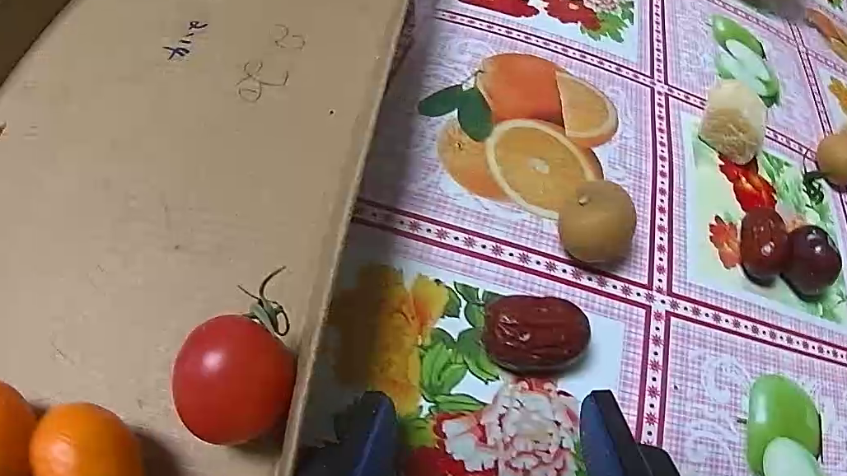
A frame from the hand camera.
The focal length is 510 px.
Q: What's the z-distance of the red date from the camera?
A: Approx. 13.9 cm.
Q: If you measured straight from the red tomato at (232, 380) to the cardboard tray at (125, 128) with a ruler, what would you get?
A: Approx. 12.5 cm.
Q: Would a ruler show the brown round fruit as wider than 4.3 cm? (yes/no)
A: No.
